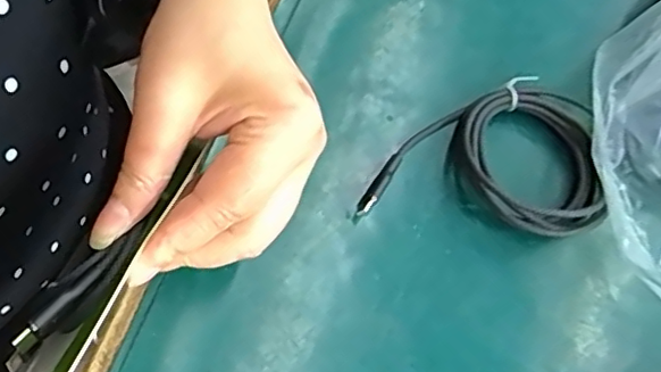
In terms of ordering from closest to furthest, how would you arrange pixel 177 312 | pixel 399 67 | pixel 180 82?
1. pixel 180 82
2. pixel 177 312
3. pixel 399 67

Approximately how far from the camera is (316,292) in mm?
331

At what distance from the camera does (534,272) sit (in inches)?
14.16

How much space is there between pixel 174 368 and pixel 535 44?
0.27 meters

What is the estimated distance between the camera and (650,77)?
13.54 inches

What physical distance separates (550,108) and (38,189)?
272 mm

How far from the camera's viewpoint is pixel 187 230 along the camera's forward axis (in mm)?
222

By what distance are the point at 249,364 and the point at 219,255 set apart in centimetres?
9.6

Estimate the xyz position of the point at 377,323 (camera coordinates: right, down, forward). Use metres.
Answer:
(0.023, 0.070, 0.335)

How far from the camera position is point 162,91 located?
0.22 m

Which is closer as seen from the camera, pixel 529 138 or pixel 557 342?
pixel 557 342

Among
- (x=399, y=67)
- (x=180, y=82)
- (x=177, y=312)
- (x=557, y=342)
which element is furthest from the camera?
(x=399, y=67)

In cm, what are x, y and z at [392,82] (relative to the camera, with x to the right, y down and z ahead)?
(3.2, -5.7, 37.9)

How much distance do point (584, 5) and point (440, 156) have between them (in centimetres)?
12.7

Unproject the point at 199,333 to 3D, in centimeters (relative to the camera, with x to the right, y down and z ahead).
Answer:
(-6.5, 7.4, 31.2)

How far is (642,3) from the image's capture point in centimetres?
41.4

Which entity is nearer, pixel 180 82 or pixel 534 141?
pixel 180 82

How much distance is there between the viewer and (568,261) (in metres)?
0.36

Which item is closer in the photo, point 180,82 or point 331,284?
point 180,82

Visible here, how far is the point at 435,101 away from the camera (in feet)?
1.24

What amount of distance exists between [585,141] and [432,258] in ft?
0.33

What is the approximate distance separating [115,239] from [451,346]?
0.611ft

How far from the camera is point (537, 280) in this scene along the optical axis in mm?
358
